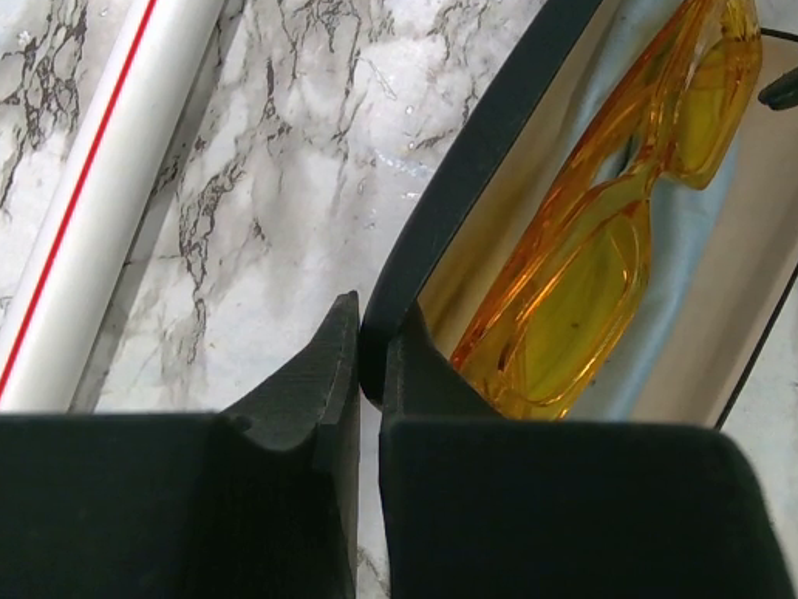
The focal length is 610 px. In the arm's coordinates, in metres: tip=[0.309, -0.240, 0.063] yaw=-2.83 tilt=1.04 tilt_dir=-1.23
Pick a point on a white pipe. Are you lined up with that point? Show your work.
White pipe: at (34, 370)
Spot straight below the gripper: (397, 317)
Offset right in the picture ≈ -0.102 m
Offset up in the picture ≈ -0.016 m
Picture right, in the arm's axes = (cos(yaw), sin(yaw)) = (cos(-2.83), sin(-2.83)) = (-0.952, -0.307)
Picture up, in the arm's axes = (-sin(yaw), cos(yaw)) = (0.307, -0.952)
Move = offset right × picture right + offset up × picture up = -0.102 × (-0.952, -0.307) + (-0.016) × (0.307, -0.952) = (0.092, 0.047) m
New position = tip + move = (0.309, -0.240) + (0.092, 0.047) = (0.401, -0.193) m
Length of the move = √(0.092² + 0.047²) = 0.103 m
Lined up (within 0.02 m)? 0.103 ≥ 0.02, so no
